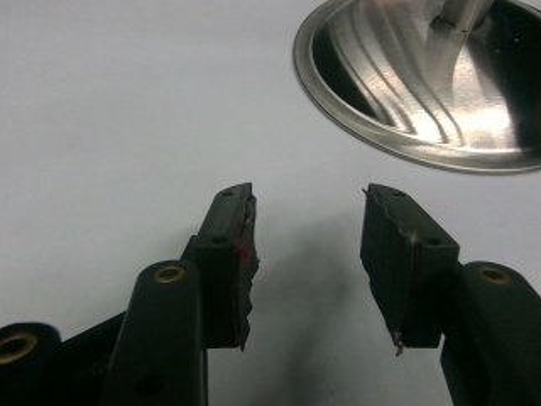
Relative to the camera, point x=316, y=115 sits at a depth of 15.8cm.
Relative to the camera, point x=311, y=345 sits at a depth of 10.4cm.
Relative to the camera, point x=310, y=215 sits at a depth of 12.9cm.
